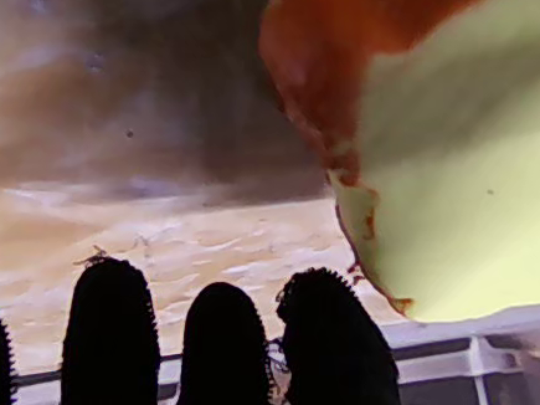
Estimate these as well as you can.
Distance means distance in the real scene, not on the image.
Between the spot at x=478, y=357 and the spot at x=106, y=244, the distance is 21 cm.
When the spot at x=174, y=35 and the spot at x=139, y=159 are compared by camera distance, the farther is the spot at x=139, y=159.
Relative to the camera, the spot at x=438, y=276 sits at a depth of 14 cm.
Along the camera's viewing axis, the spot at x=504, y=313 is 33 cm out.
